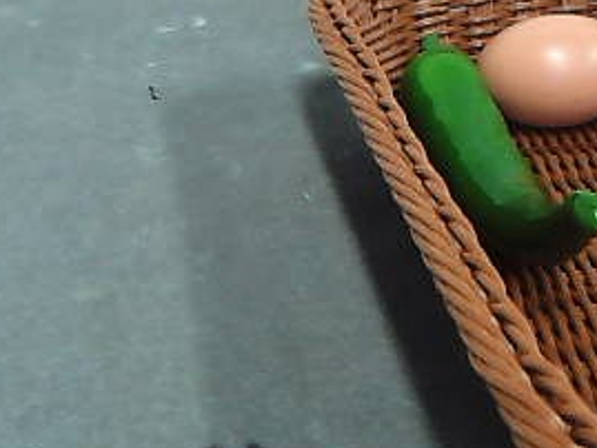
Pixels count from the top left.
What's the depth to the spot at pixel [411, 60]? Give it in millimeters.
421 millimeters
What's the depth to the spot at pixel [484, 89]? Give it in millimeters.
378 millimeters
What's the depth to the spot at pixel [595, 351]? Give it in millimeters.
301 millimeters
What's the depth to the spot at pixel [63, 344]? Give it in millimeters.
327 millimeters
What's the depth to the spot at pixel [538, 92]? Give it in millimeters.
389 millimeters
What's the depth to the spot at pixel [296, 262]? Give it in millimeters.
363 millimeters
